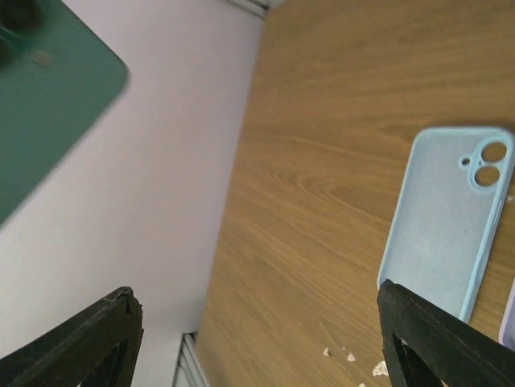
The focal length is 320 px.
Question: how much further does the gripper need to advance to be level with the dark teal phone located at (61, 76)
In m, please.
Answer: 0.068 m

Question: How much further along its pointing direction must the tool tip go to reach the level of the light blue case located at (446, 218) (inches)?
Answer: 5.6 in

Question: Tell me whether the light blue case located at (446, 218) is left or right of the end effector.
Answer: right

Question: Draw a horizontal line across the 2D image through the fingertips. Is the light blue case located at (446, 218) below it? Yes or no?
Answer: no

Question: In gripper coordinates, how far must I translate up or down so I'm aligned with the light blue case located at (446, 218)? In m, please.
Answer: down: 0.054 m

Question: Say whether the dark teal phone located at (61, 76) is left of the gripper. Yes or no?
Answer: yes

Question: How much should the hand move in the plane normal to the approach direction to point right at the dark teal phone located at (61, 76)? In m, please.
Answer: left: 0.084 m and up: 0.058 m

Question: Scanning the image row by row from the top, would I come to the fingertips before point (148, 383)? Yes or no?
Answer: yes

